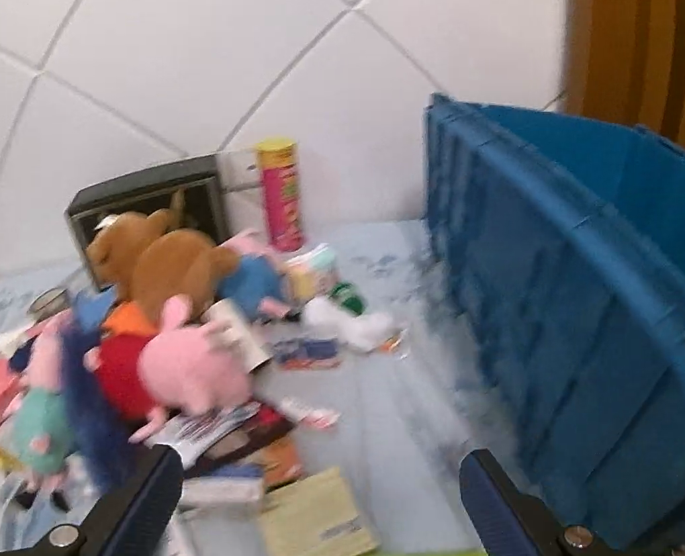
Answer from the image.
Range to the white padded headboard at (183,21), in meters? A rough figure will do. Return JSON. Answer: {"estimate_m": 0.59}
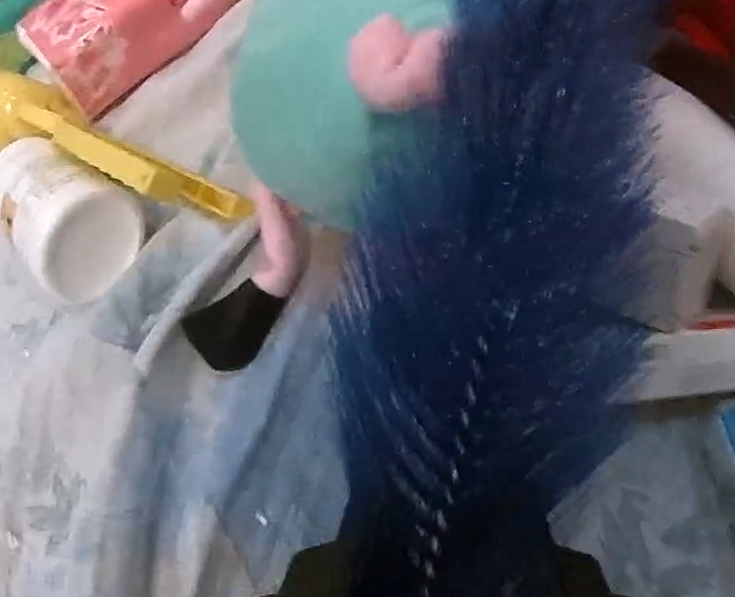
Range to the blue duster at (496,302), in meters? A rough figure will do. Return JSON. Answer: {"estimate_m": 0.09}
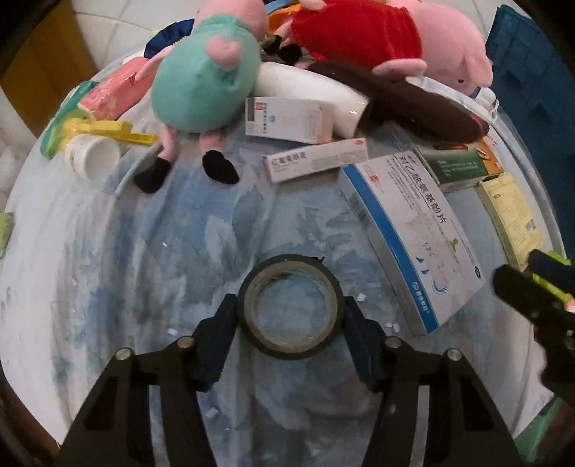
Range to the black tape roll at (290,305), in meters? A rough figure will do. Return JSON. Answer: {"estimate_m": 0.12}
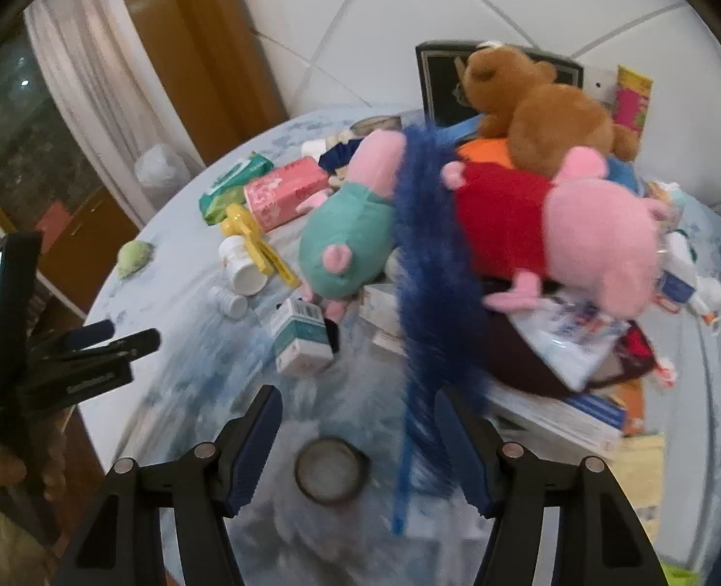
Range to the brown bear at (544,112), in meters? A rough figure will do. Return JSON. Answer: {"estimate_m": 0.20}
